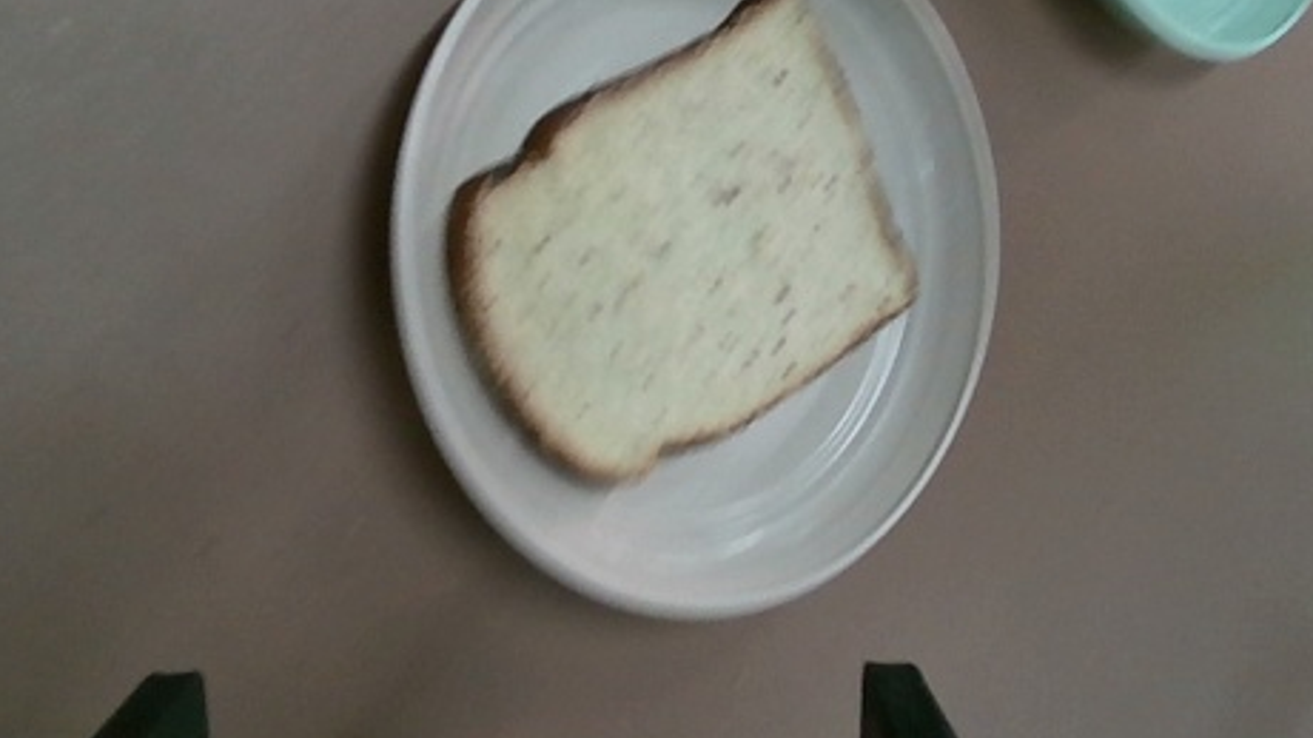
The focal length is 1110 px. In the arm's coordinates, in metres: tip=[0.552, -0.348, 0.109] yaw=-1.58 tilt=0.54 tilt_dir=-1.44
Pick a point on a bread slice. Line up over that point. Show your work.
Bread slice: pixel (682, 249)
Where the gripper would land: (323, 530)
Gap right in the image: about 0.096 m
Gap up in the image: about 0.066 m
Image right, in the arm's axes = (cos(yaw), sin(yaw)) = (cos(-1.58), sin(-1.58)) = (-0.009, -1.000)
Image up, in the arm's axes = (-sin(yaw), cos(yaw)) = (1.000, -0.009)
Move = gap right * image right + gap up * image up = 0.096 * (-0.009, -1.000) + 0.066 * (1.000, -0.009) = (0.065, -0.097) m
New position = tip + move = (0.552, -0.348) + (0.065, -0.097) = (0.617, -0.445) m
Distance to move = sqrt(0.065^2 + (-0.097)^2) = 0.117 m
Lined up to begin with (within 0.02 m)? 0.117 >= 0.02, so no
